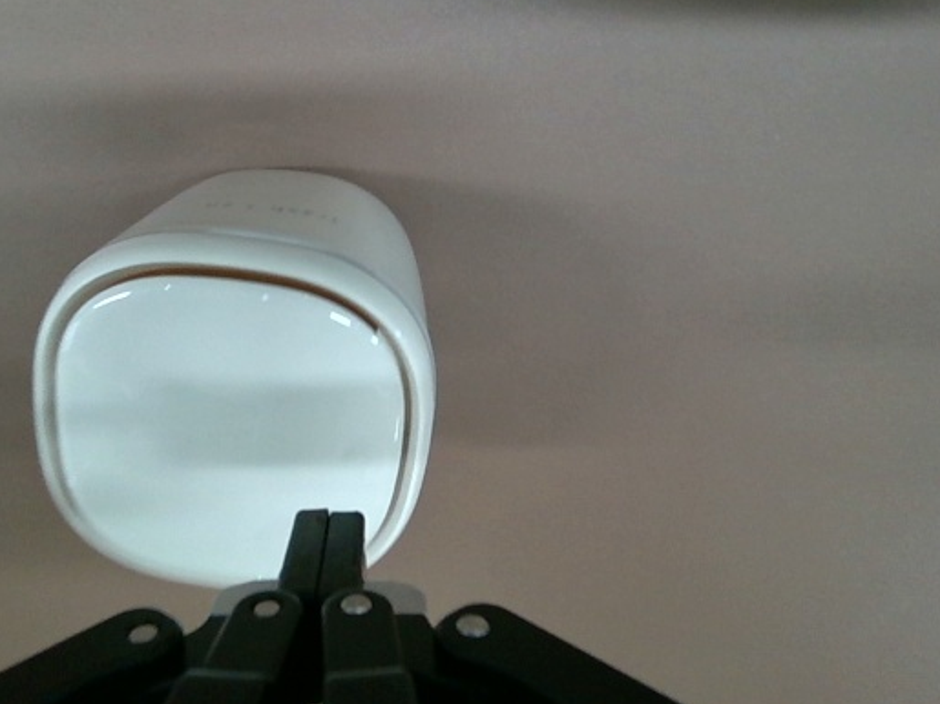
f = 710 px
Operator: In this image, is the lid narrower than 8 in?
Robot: Yep.
